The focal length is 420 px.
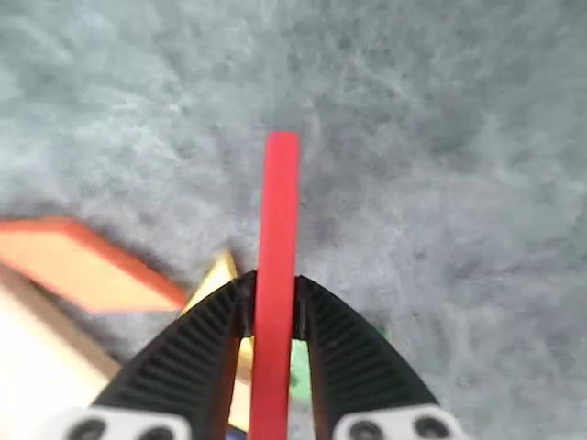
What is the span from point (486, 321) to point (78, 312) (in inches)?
6.26

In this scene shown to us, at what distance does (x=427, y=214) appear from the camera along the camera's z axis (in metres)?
0.139

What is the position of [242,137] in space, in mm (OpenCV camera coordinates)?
(-14, -24, 130)

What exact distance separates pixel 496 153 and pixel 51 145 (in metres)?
0.140

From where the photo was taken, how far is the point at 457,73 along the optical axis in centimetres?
11.7

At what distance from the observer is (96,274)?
150 mm

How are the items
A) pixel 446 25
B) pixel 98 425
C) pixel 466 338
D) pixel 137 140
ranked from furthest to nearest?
pixel 466 338
pixel 137 140
pixel 446 25
pixel 98 425

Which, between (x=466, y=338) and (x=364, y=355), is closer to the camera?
(x=364, y=355)

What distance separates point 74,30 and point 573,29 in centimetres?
13.6

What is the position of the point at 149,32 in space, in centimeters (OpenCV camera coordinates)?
(-3.9, -5.1, 11.7)

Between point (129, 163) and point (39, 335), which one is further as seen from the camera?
point (39, 335)

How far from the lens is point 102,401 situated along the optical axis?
7.8 cm

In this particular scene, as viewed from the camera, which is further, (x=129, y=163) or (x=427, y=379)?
(x=427, y=379)

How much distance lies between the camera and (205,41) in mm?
117

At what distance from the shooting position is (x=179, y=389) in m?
0.083

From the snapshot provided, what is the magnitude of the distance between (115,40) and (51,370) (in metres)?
0.138

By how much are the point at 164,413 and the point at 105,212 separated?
8.8cm

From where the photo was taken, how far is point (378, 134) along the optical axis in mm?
127

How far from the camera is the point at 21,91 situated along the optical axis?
127 millimetres

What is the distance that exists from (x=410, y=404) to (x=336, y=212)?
0.233 ft

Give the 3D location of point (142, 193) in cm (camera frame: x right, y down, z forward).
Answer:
(-4.9, -0.7, 14.1)

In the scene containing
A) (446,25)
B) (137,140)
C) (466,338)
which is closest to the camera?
(446,25)

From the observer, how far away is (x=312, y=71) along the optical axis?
0.392 feet
